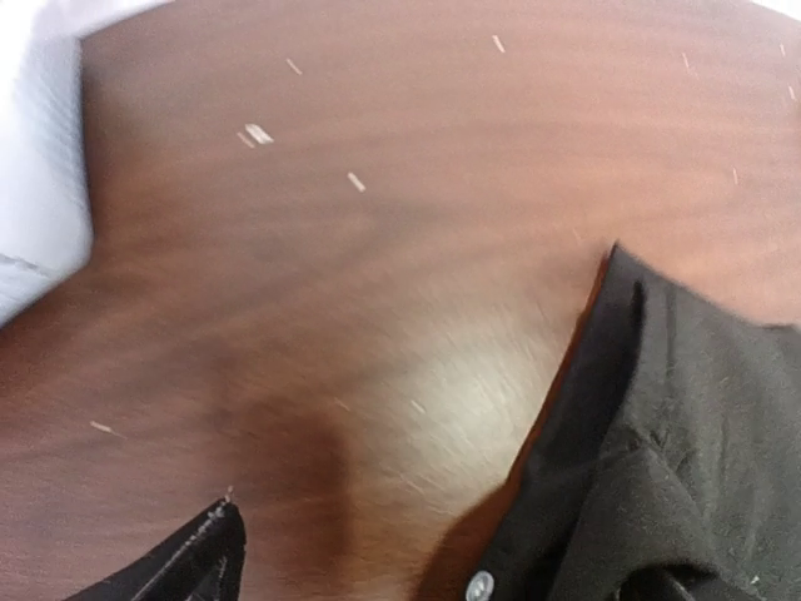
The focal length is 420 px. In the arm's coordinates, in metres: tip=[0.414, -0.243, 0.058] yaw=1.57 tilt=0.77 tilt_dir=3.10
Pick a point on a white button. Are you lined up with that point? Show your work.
White button: at (482, 582)
Where the gripper would land if lowered straight down: (410, 511)
Gap right in the picture ≈ 0.025 m
Gap up in the picture ≈ -0.028 m
Picture right, in the arm's axes = (cos(yaw), sin(yaw)) = (cos(1.57), sin(1.57)) = (0.001, 1.000)
Picture up, in the arm's axes = (-sin(yaw), cos(yaw)) = (-1.000, 0.001)
Move = gap right × picture right + gap up × picture up = 0.025 × (0.001, 1.000) + (-0.028) × (-1.000, 0.001) = (0.028, 0.025) m
New position = tip + move = (0.414, -0.243) + (0.028, 0.025) = (0.442, -0.218) m
Length of the move = √(0.028² + 0.025²) = 0.038 m
Lined up (within 0.02 m)? 0.038 ≥ 0.02, so no
